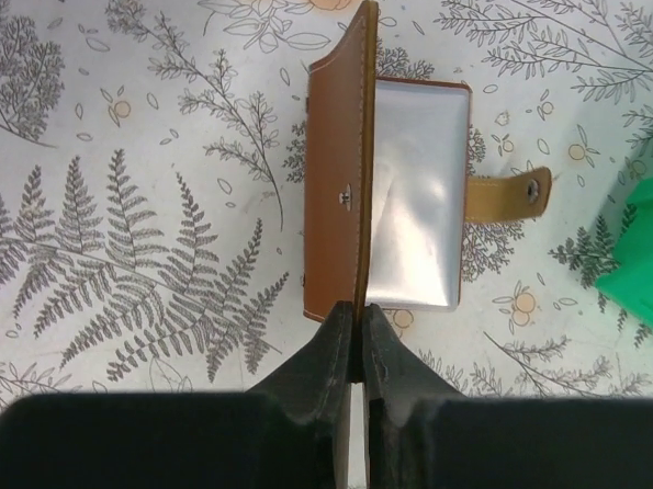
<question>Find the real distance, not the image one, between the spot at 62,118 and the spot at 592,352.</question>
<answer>Looks like 277 millimetres.</answer>
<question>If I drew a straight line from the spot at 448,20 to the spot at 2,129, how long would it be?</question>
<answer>It's about 215 millimetres.</answer>
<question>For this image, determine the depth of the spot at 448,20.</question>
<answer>Its depth is about 232 millimetres.</answer>
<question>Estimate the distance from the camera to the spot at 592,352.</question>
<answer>Roughly 225 millimetres from the viewpoint.</answer>
